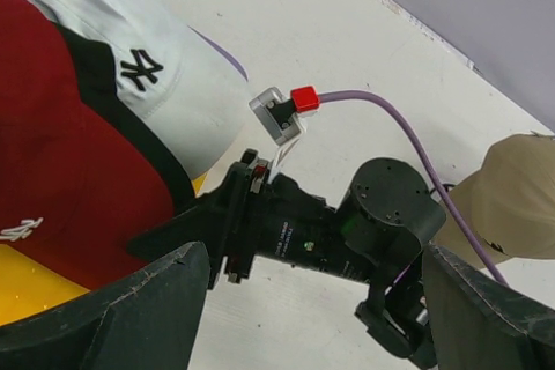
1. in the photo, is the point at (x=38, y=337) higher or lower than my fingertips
Lower
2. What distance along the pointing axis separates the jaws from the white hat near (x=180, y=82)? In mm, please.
285 mm
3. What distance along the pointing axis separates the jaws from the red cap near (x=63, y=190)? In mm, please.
144 mm
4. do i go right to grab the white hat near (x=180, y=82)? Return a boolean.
False
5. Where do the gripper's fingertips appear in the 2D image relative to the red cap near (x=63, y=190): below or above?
Below
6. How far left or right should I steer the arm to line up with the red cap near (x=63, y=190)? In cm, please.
20.1 cm left
